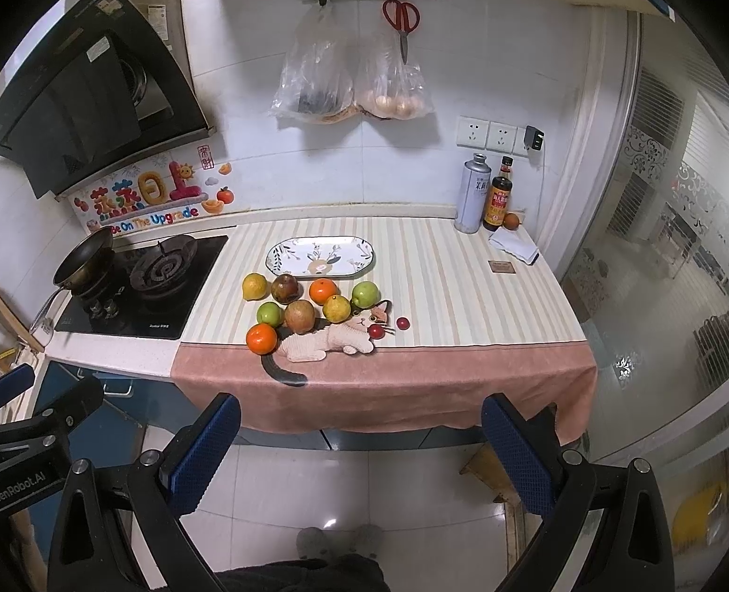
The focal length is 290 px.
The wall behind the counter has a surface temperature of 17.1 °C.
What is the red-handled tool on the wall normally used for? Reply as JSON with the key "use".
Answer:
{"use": "cutting"}
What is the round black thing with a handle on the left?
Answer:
It is a frying pan or wok.
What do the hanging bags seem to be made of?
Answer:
The hanging bags seem to be made of clear plastic.
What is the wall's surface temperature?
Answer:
The wall's surface temperature is 17.1 °C.
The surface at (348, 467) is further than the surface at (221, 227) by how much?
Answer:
16.6 centimetres
